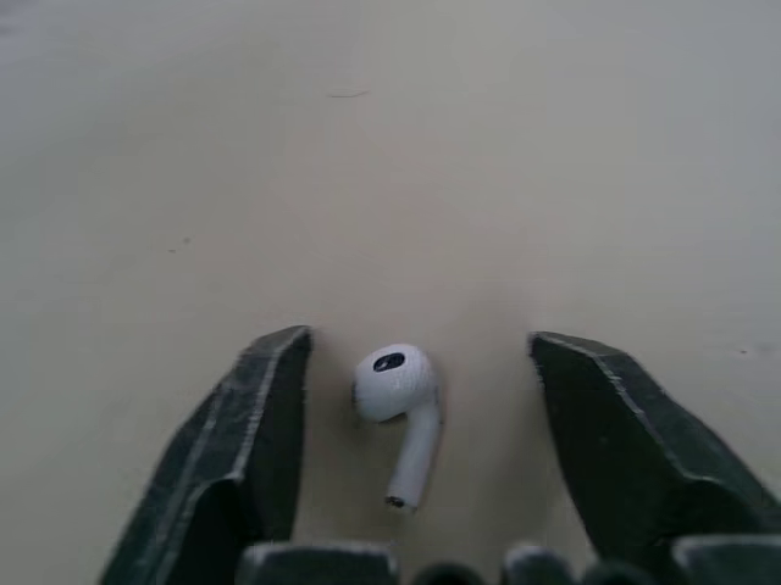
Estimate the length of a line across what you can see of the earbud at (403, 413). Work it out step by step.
Physical size ≈ 2.7 cm
Edges: (382, 349), (426, 482)
Size in the image = √((426 − 382)² + (482 − 349)²) = 140 px
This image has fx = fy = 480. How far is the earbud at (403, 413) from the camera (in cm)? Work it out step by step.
Depth = focal length × physical size / size in the image = 480 × 2.7 / 140 = 9.3 cm
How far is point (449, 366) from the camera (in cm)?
9.8
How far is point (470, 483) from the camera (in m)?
0.092
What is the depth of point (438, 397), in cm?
9.8
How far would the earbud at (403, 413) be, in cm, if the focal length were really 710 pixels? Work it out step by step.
Depth = focal length × physical size / size in the image = 710 × 2.7 / 140 = 13.7 cm
